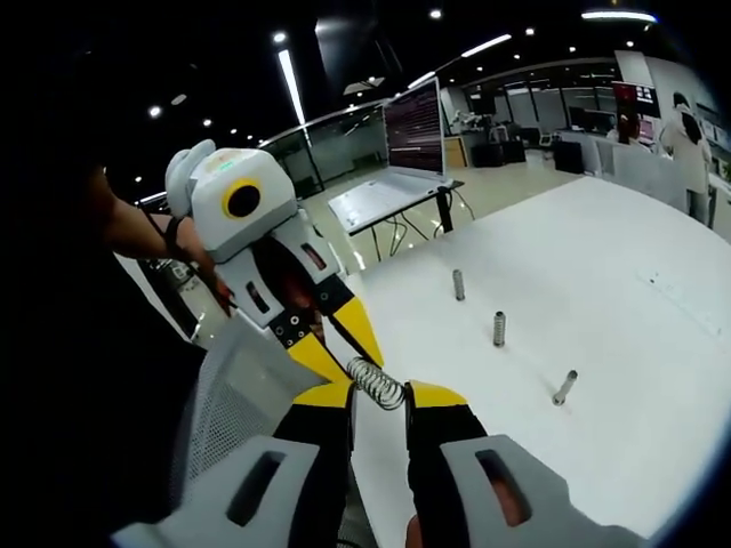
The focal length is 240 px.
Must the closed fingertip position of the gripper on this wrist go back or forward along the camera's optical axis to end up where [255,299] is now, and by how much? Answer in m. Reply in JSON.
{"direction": "forward", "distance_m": 0.023}

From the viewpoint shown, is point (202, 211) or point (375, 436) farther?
point (375, 436)

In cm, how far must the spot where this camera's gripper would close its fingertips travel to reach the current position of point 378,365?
2.2

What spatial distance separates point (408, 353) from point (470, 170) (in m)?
4.913

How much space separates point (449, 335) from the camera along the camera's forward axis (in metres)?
0.343

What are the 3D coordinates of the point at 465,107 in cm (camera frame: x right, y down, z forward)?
(210.8, -400.6, 430.7)

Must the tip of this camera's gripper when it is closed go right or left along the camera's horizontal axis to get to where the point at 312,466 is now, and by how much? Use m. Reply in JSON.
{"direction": "left", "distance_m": 0.021}

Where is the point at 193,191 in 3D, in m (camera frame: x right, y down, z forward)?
(-0.110, -0.053, 0.109)

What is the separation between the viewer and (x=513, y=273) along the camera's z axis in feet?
1.320

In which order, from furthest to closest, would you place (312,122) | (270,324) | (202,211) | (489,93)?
(312,122) > (489,93) > (270,324) > (202,211)

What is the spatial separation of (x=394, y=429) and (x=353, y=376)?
6.57 inches

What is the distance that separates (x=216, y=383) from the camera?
0.209 meters

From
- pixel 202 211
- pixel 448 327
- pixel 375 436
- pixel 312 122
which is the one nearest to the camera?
pixel 202 211

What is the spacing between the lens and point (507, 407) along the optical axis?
21.9 cm

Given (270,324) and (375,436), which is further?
(375,436)

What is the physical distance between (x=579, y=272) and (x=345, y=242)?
2820 mm

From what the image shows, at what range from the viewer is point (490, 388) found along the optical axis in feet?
0.816

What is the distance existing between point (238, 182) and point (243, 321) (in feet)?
0.753

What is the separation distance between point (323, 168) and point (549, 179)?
4.991 metres

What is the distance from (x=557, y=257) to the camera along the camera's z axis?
38.7cm

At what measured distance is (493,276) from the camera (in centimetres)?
41.4

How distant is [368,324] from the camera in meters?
0.152

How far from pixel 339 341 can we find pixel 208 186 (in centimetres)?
34.7

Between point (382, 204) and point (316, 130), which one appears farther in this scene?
point (316, 130)

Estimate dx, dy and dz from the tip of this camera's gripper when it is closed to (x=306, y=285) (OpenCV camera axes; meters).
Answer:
(-0.055, -0.057, 0.051)

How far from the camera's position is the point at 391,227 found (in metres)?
2.953

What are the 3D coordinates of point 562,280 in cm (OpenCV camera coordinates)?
(33.3, 0.2, 33.6)
